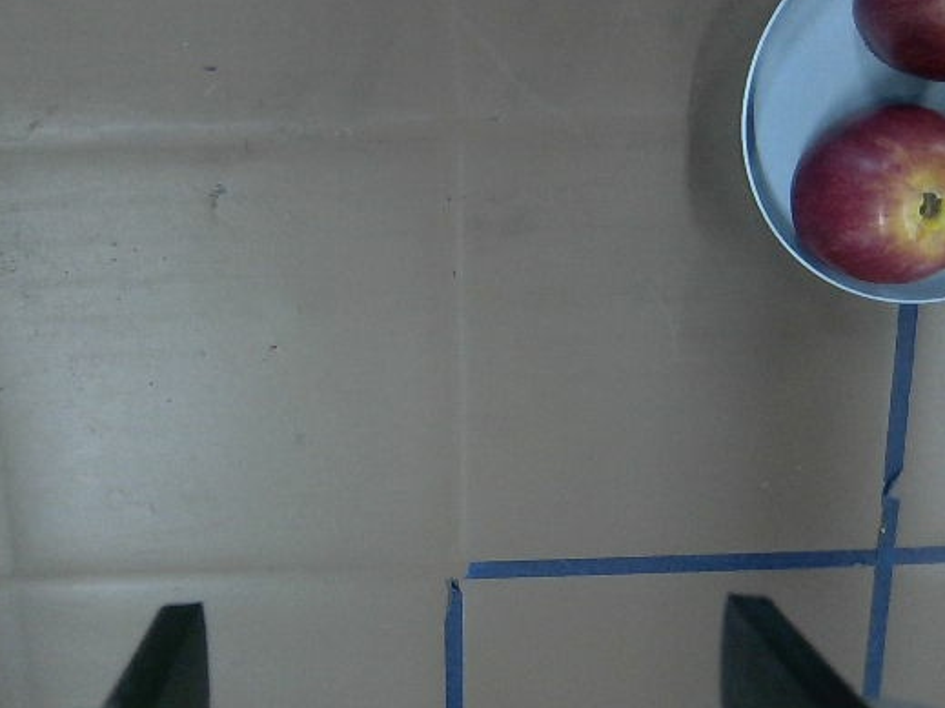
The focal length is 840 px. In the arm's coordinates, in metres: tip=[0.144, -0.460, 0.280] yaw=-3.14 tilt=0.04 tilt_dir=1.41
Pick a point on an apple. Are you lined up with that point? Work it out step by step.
Apple: pixel (885, 186)
Going straight down, the gripper lands at: (425, 356)
Error right in the image ≈ 0.193 m
Error up in the image ≈ 0.084 m
Image right, in the arm's axes = (cos(yaw), sin(yaw)) = (cos(-3.14), sin(-3.14)) = (-1.000, -0.002)
Image up, in the arm's axes = (-sin(yaw), cos(yaw)) = (0.002, -1.000)
Move = error right · image right + error up · image up = 0.193 · (-1.000, -0.002) + 0.084 · (0.002, -1.000) = (-0.193, -0.084) m
New position = tip + move = (0.144, -0.460) + (-0.193, -0.084) = (-0.049, -0.544) m
Distance to move = √((-0.193)² + (-0.084)²) = 0.210 m
Lined up (within 0.02 m)? 0.210 ≥ 0.02, so no
